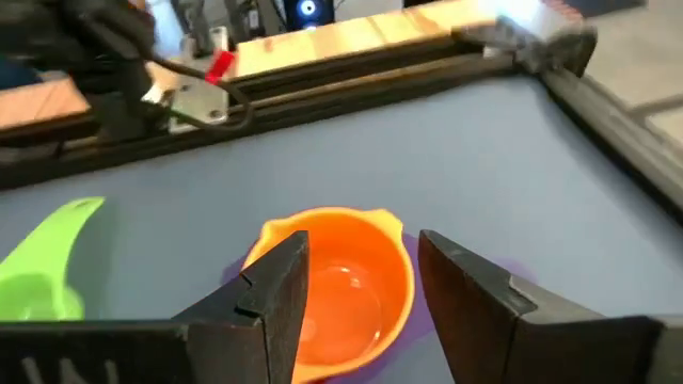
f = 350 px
Query: Taking 33cm as the threshold, is the orange cup near [340, 287] beyond it from the camera?
1) No
2) Yes
Result: 1
Query: Checking: how far is the surface at [268, 53] from my camera right now?
1) 72.5cm
2) 41.4cm
Result: 2
Query: When you look at this photo, can you tell me which of the two, the surface at [221, 37] or the surface at [440, 241], is positioned farther away from the camera that took it?
1) the surface at [440, 241]
2) the surface at [221, 37]
Result: 2
